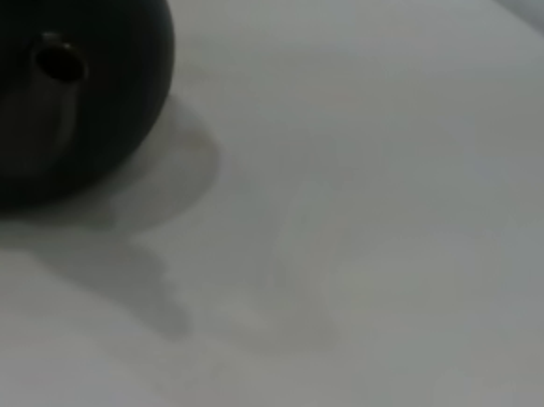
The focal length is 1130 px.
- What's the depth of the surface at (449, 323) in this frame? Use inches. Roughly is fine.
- 14 inches
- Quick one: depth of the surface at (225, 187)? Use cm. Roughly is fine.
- 42 centimetres
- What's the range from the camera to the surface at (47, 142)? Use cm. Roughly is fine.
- 33 centimetres
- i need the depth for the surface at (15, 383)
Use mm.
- 320 millimetres
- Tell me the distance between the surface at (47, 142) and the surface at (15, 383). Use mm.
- 70 millimetres
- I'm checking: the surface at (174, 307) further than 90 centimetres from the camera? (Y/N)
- N
